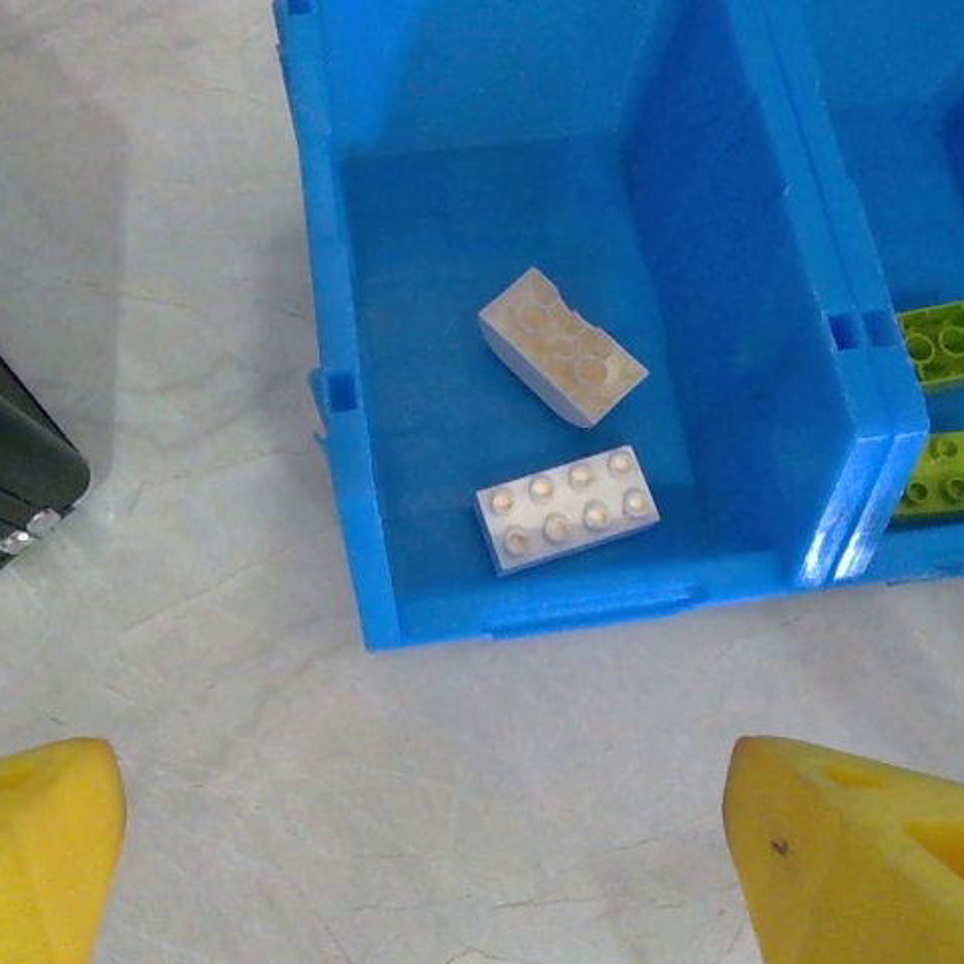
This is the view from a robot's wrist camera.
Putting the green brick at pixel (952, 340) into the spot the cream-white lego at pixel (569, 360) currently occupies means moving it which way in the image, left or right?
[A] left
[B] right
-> A
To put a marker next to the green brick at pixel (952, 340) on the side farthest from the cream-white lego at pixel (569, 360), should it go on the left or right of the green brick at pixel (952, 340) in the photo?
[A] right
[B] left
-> A
